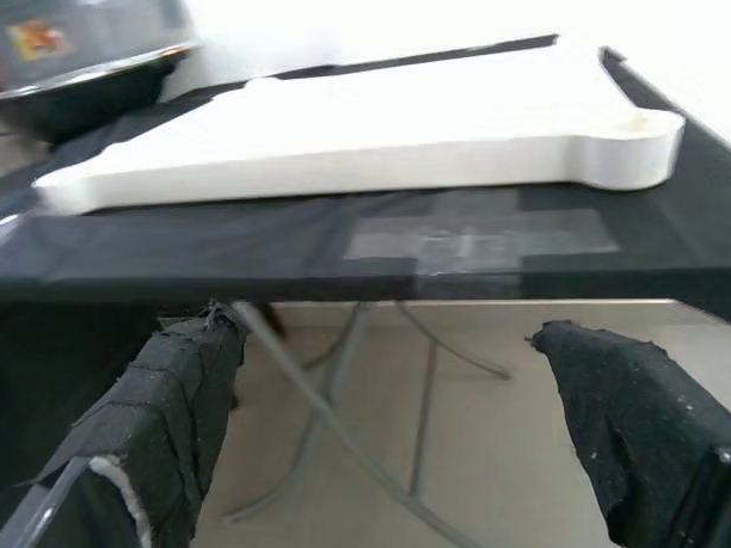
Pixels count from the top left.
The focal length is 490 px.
what depth is the spot at <185, 524> at

Looks like 7.3 centimeters.

Find the distance between the spot at <174, 269> and the camera.

32.3 centimeters or so.

camera to the spot at <673, 387> distance pls

6.9 centimeters from the camera.

Camera distance of the spot at <716, 423>?

It's about 6.2 centimeters away.

